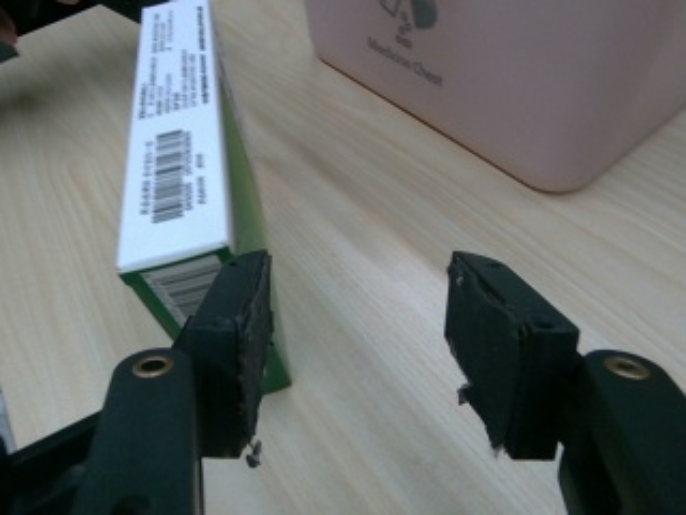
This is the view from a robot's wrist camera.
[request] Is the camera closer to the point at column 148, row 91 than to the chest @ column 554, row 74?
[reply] yes
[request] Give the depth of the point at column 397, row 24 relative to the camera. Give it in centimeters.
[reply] 23.5 centimeters
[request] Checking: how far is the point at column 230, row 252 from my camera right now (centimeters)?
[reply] 11.0 centimeters
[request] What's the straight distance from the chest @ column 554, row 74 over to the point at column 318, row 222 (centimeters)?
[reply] 11.9 centimeters
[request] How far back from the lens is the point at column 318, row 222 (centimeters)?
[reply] 23.3 centimeters
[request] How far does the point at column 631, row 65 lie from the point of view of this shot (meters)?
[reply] 0.179 meters
